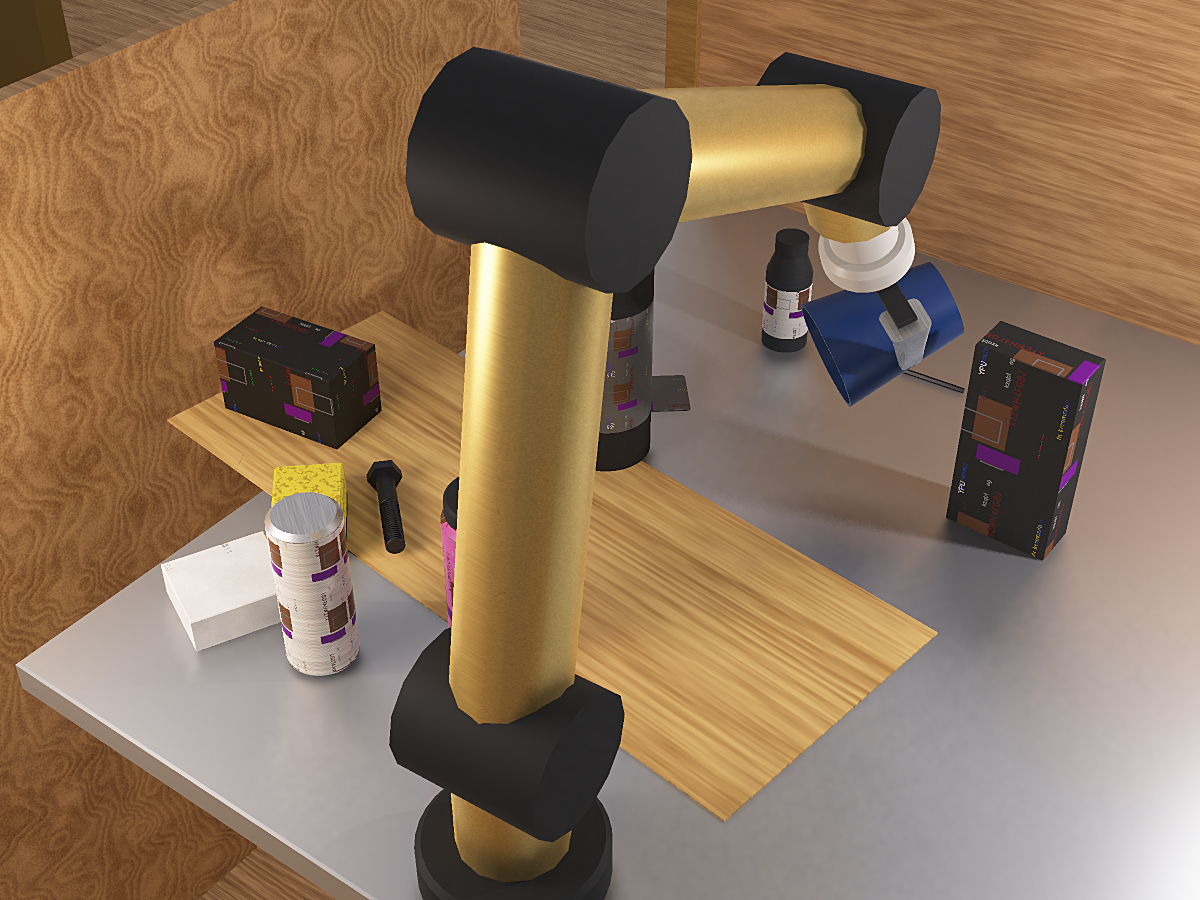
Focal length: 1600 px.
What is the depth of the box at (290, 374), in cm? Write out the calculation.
Real span ≈ 14.8 cm
Edges: (215, 349), (380, 405)
Apparent span = sqrt((380 - 215)^2 + (405 - 349)^2) = 174 px
Distance from the camera = focal length * real span / apparent span = 1600 * 14.8 / 174 = 136.1 cm
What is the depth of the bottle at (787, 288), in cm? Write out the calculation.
Real span ≈ 11.7 cm
Edges: (782, 352), (793, 228)
Apparent span = sqrt((793 - 782)^2 + (352 - 228)^2) = 124 px
Distance from the camera = focal length * real span / apparent span = 1600 * 11.7 / 124 = 151.0 cm
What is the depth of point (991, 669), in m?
1.159
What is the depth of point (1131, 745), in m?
1.101
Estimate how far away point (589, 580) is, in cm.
123.2
